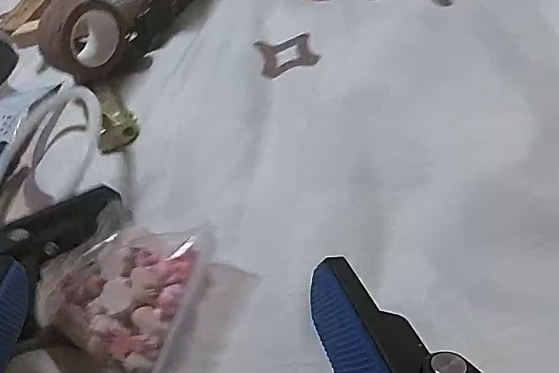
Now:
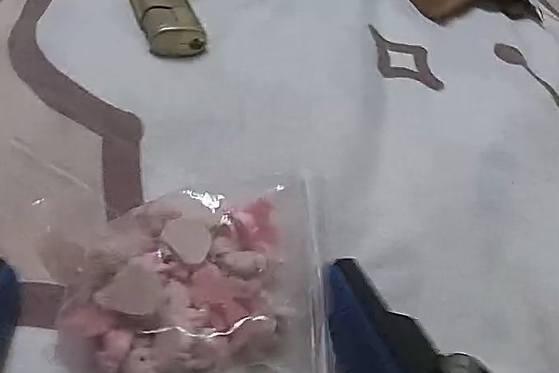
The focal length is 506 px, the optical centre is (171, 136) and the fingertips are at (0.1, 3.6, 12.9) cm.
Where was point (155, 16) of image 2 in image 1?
[101, 125]
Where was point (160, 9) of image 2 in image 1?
[102, 119]
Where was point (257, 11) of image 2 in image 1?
[173, 81]
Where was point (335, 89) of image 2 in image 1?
[225, 113]
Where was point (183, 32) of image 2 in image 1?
[115, 128]
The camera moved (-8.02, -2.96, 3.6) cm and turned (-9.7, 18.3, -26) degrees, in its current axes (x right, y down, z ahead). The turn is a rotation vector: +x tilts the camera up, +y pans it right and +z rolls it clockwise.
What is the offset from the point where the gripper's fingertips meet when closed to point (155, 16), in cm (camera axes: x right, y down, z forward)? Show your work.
In image 1: (101, 125)
Lens distortion: small
With the camera's turn undone = (101, 125) rotated by (9.7, -18.3, 26) degrees = (-41, -38)
Disparity in x = -41 - 155 = -196 px
Pixels from centre = -41 - 171 = -212 px
Depth = (focal length × move right - pixels from centre × move ahead) / disparity = (506 × (-8.02) - (-212) × 3.6) / (-196) = (-4058.12 - (-763.2)) / (-196) = -3294.92 / (-196) = 16.8 cm
Right of the camera = (x - centre x) × depth / focal length = (155 - 171) × 16.8 / 506 = -0.5 cm
Down from the camera = (y - centre y) × depth / focal length = (16 - 136) × 16.8 / 506 = -4.0 cm
Offset = (right, down, depth) - fingertips = (-0.5, -4.0, 16.8) - (0.1, 3.6, 12.9) = (-0.6, -7.6, 3.9) cm
Between the fingers? no
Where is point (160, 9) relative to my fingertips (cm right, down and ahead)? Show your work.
In image 1: (102, 119)
Lens distortion: small
With the camera's turn undone = (102, 119) rotated by (9.7, -18.3, 26) degrees = (-37, -44)
Disparity in x = -37 - 160 = -197 px
Pixels from centre = -37 - 171 = -208 px
Depth = (focal length × move right - pixels from centre × move ahead) / disparity = (506 × (-8.02) - (-208) × 3.6) / (-197) = (-4058.12 - (-748.8)) / (-197) = -3309.32 / (-197) = 16.8 cm
Right of the camera = (x - centre x) × depth / focal length = (160 - 171) × 16.8 / 506 = -0.4 cm
Down from the camera = (y - centre y) × depth / focal length = (9 - 136) × 16.8 / 506 = -4.2 cm
Offset = (right, down, depth) - fingertips = (-0.4, -4.2, 16.8) - (0.1, 3.6, 12.9) = (-0.5, -7.8, 3.9) cm
Between the fingers? no
